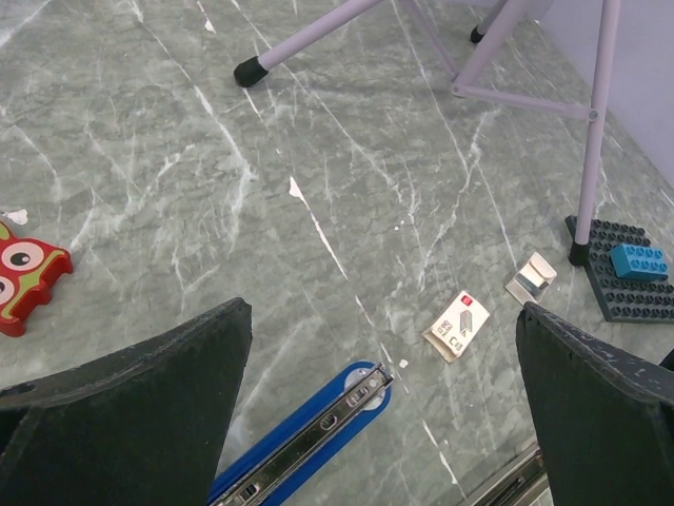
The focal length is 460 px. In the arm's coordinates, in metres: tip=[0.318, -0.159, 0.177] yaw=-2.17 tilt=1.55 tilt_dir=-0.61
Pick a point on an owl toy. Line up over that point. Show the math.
Owl toy: at (10, 268)
Spot straight below the gripper: (274, 435)
Gap right in the image ~ -0.154 m
Gap up in the image ~ 0.059 m
Image right, in the arm's axes = (cos(yaw), sin(yaw)) = (cos(-2.17), sin(-2.17)) = (-0.564, -0.826)
Image up, in the arm's axes = (-sin(yaw), cos(yaw)) = (0.826, -0.564)
Move = gap right * image right + gap up * image up = -0.154 * (-0.564, -0.826) + 0.059 * (0.826, -0.564) = (0.136, 0.094) m
Goal = tip + move = (0.318, -0.159) + (0.136, 0.094) = (0.454, -0.065) m
Distance to move = sqrt(0.136**2 + 0.094**2) = 0.165 m
Already lined up (within 0.02 m)? 0.165 >= 0.02, so no
